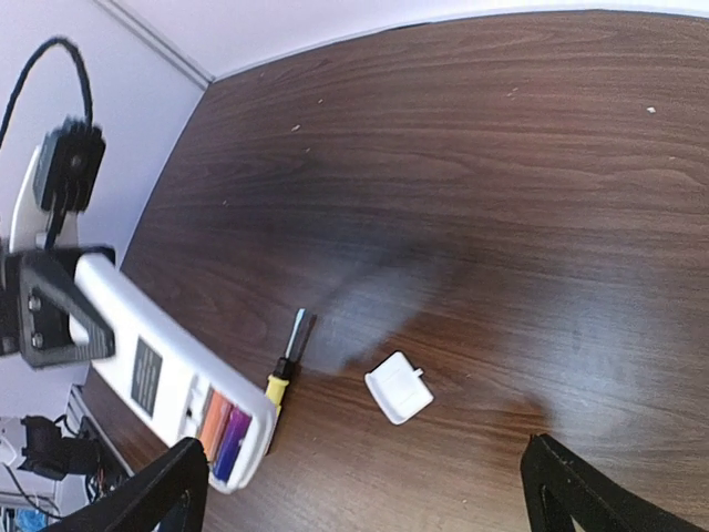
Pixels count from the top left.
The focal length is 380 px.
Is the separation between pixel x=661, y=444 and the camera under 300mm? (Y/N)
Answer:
Y
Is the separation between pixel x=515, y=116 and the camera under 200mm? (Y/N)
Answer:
N
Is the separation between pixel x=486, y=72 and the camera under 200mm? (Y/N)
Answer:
N
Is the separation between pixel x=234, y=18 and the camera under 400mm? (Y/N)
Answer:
N
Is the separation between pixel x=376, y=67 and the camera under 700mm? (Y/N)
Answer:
Y
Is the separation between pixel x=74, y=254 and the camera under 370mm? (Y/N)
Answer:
Y
